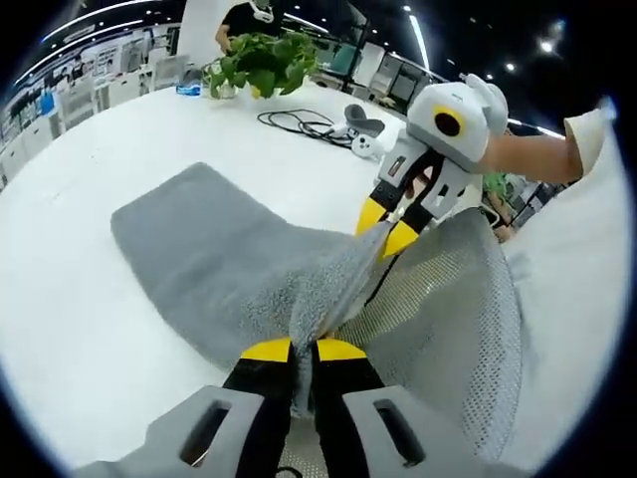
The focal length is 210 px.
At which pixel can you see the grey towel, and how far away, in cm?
(209, 259), 22.4 cm

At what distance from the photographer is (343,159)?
494mm

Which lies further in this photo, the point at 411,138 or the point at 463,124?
the point at 411,138

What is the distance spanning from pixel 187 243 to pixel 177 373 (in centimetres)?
15.3

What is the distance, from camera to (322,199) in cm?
36.3

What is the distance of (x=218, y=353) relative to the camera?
0.542ft

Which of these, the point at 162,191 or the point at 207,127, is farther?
the point at 207,127

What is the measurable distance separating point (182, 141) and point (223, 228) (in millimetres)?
298

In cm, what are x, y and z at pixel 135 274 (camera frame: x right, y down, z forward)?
(-20.9, 3.7, 18.4)

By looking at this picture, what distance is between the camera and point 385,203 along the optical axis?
178mm

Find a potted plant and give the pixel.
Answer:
(260,63)

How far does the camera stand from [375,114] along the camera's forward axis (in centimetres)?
110.5

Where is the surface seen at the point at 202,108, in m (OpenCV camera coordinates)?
(-0.365, -0.449, 0.529)

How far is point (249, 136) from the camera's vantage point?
1.468 feet

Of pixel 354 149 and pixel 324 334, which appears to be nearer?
pixel 324 334

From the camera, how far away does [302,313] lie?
111mm

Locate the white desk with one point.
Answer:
(90, 180)

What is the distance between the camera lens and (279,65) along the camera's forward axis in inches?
17.77

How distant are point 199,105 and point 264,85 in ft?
0.861

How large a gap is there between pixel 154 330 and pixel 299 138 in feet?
1.686
